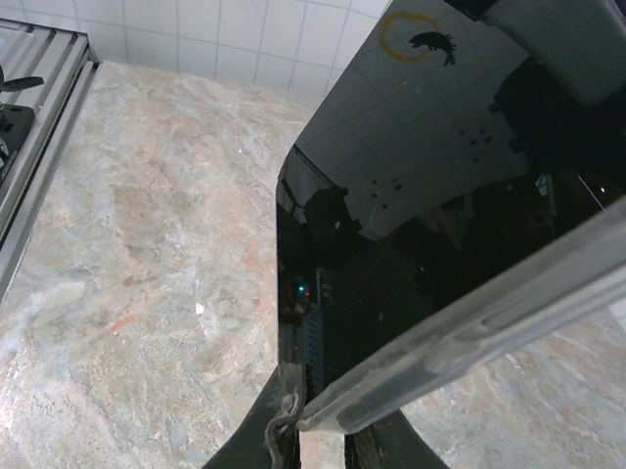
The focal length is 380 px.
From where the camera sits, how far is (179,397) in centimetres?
31.2

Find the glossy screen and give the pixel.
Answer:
[421,215]

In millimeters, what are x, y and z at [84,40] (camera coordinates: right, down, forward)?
(-367, -308, 599)

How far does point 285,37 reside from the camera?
0.652m

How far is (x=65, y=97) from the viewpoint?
20.12 inches

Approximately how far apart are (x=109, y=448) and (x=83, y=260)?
0.573ft

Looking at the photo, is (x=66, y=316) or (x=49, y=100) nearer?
(x=66, y=316)

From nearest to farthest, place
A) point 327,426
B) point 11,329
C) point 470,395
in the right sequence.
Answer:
1. point 327,426
2. point 11,329
3. point 470,395

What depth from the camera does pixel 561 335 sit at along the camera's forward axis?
0.465 m

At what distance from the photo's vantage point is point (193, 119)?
1.782 feet

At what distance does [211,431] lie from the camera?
0.992 ft

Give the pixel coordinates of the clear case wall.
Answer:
(488, 327)

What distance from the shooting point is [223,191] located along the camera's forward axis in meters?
0.469

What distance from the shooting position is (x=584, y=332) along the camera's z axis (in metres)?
0.479

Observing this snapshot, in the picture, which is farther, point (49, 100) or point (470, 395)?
point (49, 100)

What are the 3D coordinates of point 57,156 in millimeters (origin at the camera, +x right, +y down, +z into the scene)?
(-300, -91, 438)

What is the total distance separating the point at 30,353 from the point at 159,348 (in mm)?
97

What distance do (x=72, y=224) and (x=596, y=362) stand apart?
2.000 feet

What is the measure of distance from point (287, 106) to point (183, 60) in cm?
20.4
